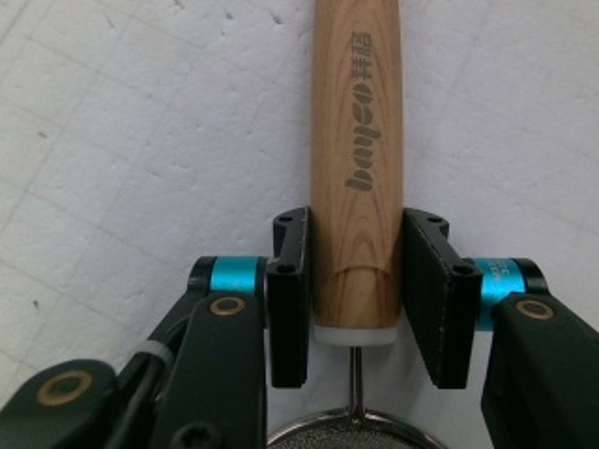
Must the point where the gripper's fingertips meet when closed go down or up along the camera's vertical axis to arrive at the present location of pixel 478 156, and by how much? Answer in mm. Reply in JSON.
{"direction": "up", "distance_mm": 27}

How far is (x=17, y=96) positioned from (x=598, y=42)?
6.78 inches

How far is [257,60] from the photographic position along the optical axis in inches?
4.73

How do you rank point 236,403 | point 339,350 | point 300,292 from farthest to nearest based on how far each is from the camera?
point 339,350 > point 300,292 > point 236,403

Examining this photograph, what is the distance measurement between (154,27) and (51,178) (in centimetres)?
5.4

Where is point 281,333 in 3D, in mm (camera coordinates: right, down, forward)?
(-3, 19, 72)

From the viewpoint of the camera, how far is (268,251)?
0.111m

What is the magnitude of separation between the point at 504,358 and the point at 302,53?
0.318 ft

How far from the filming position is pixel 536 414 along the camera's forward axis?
2.05 inches

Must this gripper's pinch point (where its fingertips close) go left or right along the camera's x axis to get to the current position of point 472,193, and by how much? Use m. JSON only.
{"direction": "right", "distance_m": 0.033}

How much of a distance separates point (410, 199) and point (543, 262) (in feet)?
0.131

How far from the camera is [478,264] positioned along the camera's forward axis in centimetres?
7.4

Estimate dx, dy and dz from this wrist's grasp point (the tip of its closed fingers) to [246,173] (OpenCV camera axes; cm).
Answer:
(-3.0, -2.2, 0.2)

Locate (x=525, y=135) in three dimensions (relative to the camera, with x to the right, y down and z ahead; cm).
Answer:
(6.5, -2.6, 11.3)

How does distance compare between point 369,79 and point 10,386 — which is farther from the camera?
point 10,386

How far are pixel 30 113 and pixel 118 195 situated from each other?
1.45 inches

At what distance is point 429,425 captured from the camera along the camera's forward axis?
10.3 cm

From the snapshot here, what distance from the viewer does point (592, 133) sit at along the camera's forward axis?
11.2 cm

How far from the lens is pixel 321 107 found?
3.50 inches

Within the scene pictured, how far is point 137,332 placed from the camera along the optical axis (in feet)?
0.360

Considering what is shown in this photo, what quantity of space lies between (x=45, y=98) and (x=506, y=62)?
0.135m

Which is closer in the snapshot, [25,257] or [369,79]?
[369,79]

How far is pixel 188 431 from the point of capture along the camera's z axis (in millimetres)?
45

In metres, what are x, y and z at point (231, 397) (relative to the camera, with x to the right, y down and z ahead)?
(-0.008, 0.021, 0.050)

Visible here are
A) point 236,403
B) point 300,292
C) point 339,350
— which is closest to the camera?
point 236,403

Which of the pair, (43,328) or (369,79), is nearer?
(369,79)

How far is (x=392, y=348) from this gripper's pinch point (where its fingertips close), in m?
0.028
